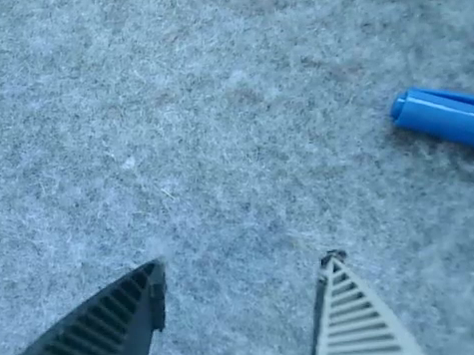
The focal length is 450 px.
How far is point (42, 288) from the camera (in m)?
0.17
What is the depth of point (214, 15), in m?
0.17
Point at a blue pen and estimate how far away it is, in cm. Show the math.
Position in the image: (448, 117)
Endpoints: (441, 138), (453, 92)
Apparent size = √((453 - 441)² + (138 - 92)²) = 48 px
Physical size ≈ 1.4 cm
Depth = focal length × physical size / apparent size = 450 × 1.4 / 48 = 13.1 cm
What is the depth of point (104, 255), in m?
0.17
